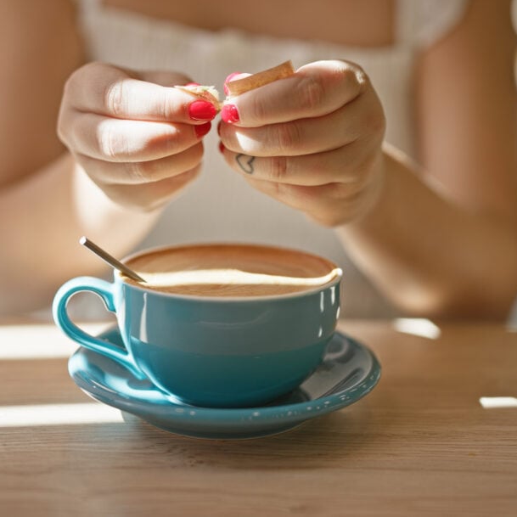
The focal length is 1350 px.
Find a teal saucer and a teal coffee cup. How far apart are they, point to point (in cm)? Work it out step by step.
Teal saucer: at (231, 424), depth ≈ 64.4 cm
Teal coffee cup: at (215, 319), depth ≈ 64.4 cm
Gap in the image plane ≈ 5.0 cm
Depth gap = 64.4 - 64.4 = 0.0 cm
Straight-line distance = sqrt(gap in the image plane^2 + depth gap^2) = sqrt(5.0^2 + 0.0^2) = 5.0 cm
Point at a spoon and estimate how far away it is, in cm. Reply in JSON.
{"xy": [110, 259], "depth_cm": 68.3}
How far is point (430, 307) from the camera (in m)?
0.99
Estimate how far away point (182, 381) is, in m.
0.66
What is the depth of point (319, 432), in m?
0.68
